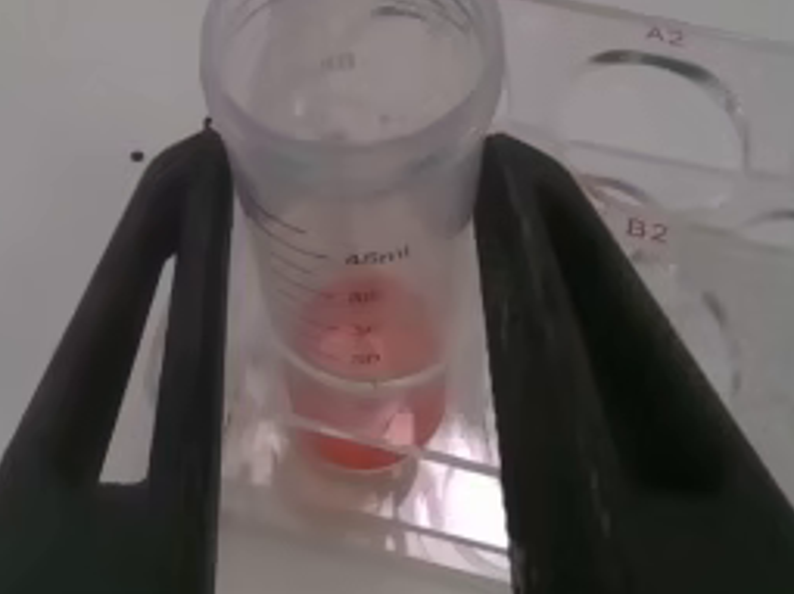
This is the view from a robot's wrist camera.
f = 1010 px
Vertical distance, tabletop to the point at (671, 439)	115 mm
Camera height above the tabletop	200 mm
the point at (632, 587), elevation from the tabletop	124 mm
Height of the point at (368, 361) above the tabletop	59 mm
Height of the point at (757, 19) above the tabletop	0 mm
